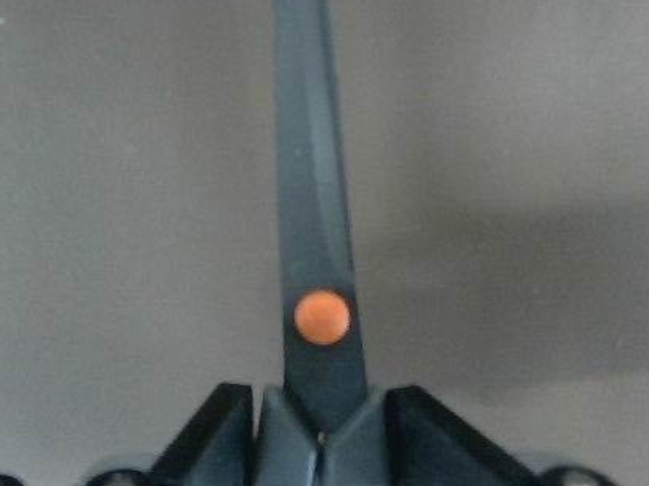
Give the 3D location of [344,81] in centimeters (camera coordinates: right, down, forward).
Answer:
(0.5, -3.9, 17.2)

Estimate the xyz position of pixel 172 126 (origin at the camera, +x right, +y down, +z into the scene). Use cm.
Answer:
(-3.7, -2.8, 17.3)

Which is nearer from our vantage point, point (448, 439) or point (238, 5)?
point (448, 439)

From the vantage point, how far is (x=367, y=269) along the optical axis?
182 mm

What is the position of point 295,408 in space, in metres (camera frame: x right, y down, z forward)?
(-0.006, 0.031, 0.138)

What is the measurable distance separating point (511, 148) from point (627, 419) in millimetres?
75

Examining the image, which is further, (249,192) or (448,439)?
(249,192)

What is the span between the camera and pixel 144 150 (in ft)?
0.571

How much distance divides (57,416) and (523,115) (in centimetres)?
14.0

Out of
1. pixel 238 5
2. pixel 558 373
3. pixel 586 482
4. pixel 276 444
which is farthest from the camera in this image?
pixel 558 373

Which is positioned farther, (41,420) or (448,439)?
(41,420)

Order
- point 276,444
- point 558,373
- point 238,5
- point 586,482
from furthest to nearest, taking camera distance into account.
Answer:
point 558,373, point 238,5, point 276,444, point 586,482

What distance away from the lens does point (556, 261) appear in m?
0.183

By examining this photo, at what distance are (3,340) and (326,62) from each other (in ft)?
0.364

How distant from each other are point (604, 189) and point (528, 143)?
0.021m

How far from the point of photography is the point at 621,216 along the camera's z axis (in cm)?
18.1

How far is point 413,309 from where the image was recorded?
0.184 meters

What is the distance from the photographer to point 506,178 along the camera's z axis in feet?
0.584

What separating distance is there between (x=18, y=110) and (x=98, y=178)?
0.084 ft

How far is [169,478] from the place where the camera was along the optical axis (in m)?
0.103

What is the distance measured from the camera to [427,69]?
0.565 feet

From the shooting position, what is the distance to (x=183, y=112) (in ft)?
0.566

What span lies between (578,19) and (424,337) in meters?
0.084
